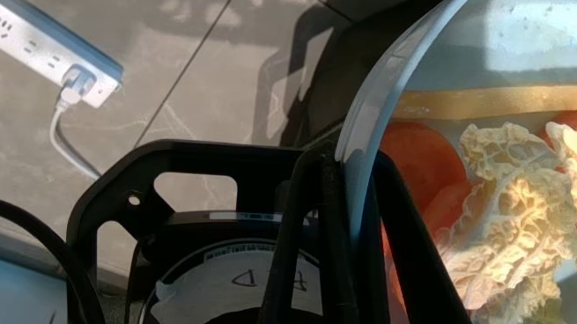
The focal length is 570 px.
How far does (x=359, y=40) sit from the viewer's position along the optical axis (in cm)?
64.3

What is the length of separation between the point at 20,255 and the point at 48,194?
6.10 inches

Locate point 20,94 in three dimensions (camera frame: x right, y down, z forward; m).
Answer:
(-0.347, -0.086, 0.742)

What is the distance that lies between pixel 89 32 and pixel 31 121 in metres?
0.172

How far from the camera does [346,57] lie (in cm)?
64.9

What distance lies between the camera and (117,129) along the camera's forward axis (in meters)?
0.787

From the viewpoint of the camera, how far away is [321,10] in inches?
26.61

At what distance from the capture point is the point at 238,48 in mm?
707

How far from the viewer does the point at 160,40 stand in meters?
0.697

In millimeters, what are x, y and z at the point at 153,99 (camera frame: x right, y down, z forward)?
(-177, -80, 755)

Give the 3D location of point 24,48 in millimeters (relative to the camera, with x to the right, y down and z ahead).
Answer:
(-305, -130, 664)

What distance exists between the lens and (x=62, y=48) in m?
0.669

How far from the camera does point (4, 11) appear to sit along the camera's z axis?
0.637 metres

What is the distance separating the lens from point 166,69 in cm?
72.4
